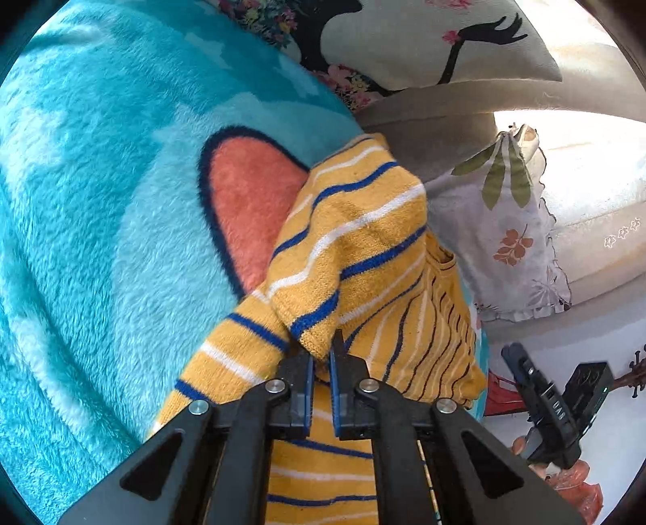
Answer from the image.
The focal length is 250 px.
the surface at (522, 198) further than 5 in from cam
yes
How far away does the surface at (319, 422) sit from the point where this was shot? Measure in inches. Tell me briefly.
The surface at (319, 422) has a depth from the camera of 4.9 in.
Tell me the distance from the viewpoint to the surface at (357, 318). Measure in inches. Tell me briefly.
The distance between the lens and the surface at (357, 318) is 5.2 in.
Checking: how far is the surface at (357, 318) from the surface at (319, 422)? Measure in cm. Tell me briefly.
Going straight from the surface at (357, 318) to the surface at (319, 422) covers 6.5 cm.
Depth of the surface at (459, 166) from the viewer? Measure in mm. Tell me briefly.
In camera coordinates, the surface at (459, 166) has a depth of 277 mm.
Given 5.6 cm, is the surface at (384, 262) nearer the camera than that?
no
